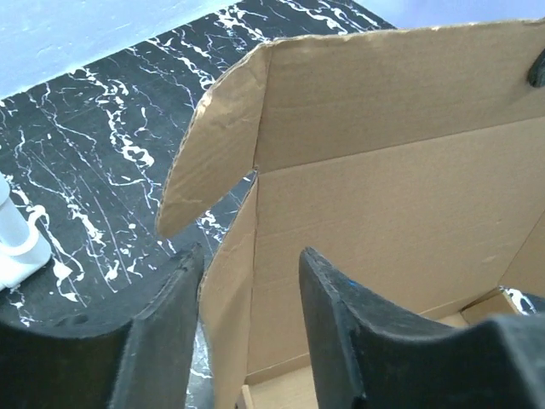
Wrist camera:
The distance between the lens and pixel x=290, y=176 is 156 millimeters.
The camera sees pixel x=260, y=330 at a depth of 229 millimeters.
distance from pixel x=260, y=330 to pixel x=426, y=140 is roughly 145 millimeters
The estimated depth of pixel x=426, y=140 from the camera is 178 millimeters.
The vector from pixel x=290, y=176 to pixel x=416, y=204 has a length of 94 millimeters.
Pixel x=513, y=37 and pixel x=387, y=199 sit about 87 millimeters from each other.
